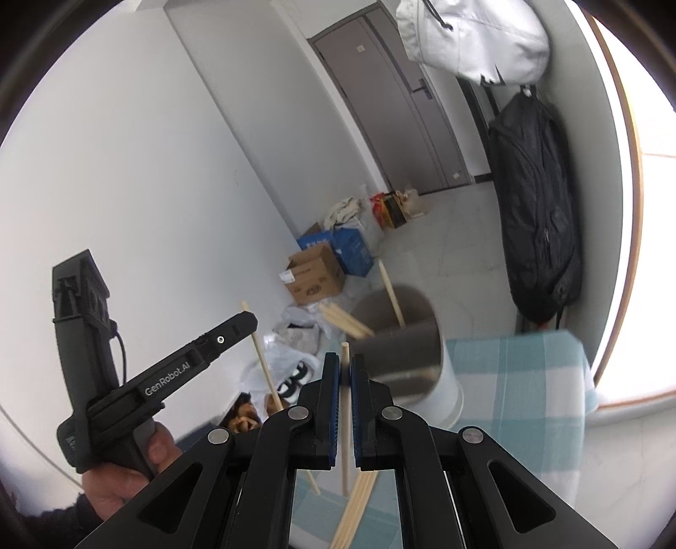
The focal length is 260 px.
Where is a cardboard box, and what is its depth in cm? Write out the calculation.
Location: (313, 275)
Edge pixels: (287, 288), (338, 263)
Apparent size = sqrt((338 - 287)**2 + (288 - 263)**2) = 57 px
Physical size ~ 28.9 cm
Depth = focal length * physical size / apparent size = 260 * 28.9 / 57 = 131.8 cm
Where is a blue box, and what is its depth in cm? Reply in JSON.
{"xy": [348, 246], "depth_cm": 144.8}
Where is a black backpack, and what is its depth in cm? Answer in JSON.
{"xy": [529, 153], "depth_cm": 27.8}
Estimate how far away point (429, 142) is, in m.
1.99
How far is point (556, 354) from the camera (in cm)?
26.9
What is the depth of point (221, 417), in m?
0.99
